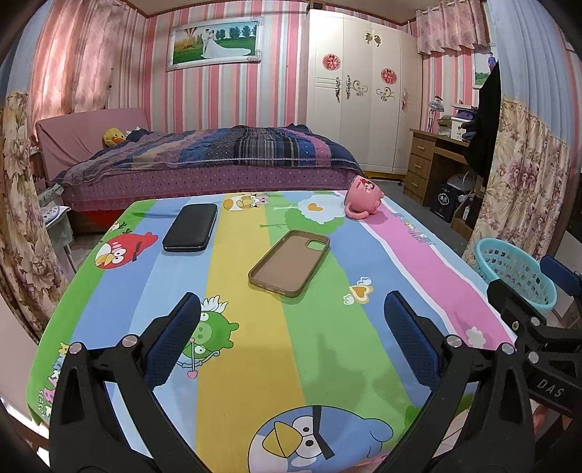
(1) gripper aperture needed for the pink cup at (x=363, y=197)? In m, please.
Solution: 0.077 m, roughly.
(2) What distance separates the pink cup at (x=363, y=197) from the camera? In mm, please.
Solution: Around 461 mm.
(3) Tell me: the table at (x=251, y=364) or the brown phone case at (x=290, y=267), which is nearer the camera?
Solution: That would be the table.
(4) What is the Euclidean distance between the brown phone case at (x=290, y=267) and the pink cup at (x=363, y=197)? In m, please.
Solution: Roughly 0.245 m.
